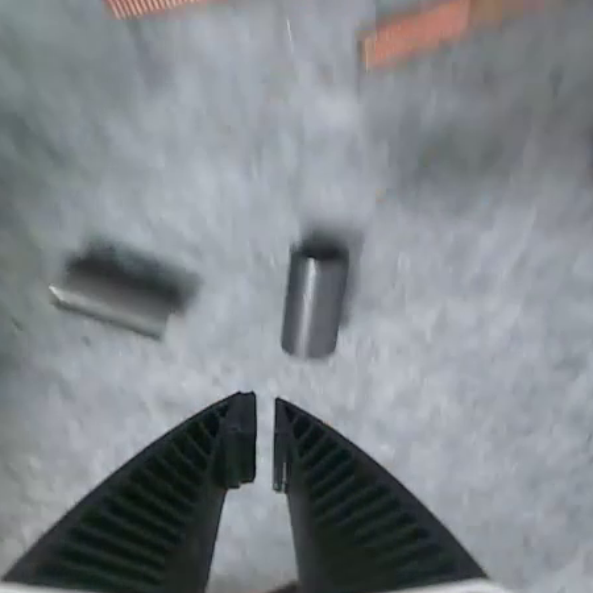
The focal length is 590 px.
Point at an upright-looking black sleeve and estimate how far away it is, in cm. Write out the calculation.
Pixel: (315, 301)
Edge pixels: (308, 359), (324, 229)
Size in the image = √((324 − 308)² + (359 − 229)²) = 131 px
Physical size ≈ 4.0 cm
Depth = focal length × physical size ÷ size in the image = 590 × 4.0 ÷ 131 = 18.0 cm
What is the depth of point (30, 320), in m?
0.195
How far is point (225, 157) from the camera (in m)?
0.170
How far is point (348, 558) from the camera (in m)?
0.087
